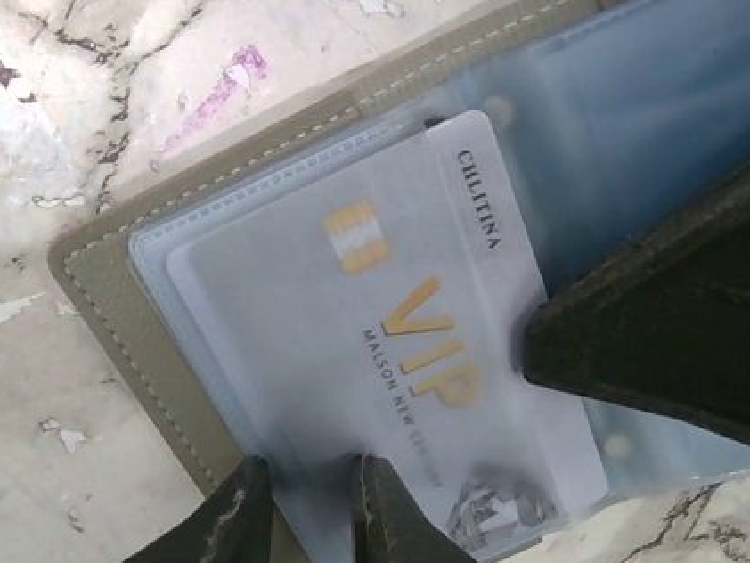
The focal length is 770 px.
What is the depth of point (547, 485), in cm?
15.9
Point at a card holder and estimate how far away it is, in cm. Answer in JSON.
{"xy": [631, 100], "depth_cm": 13.0}
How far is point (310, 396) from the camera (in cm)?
14.4
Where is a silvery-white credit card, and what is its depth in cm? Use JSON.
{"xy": [364, 287], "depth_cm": 13.6}
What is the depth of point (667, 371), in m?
0.126
